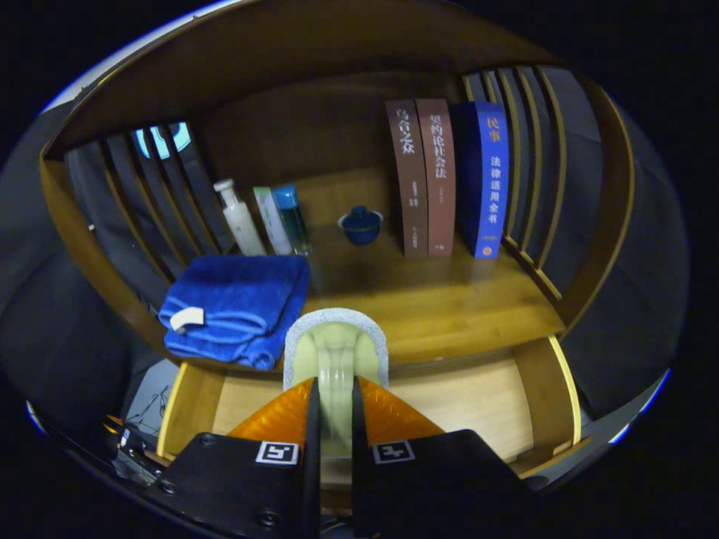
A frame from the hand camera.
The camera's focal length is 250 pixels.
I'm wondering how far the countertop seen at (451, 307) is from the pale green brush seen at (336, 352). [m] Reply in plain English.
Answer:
That's roughly 0.193m.
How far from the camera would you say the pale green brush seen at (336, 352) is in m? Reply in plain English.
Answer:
0.136m or so.
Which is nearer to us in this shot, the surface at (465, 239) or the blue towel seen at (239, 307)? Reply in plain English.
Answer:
Closer: the blue towel seen at (239, 307)
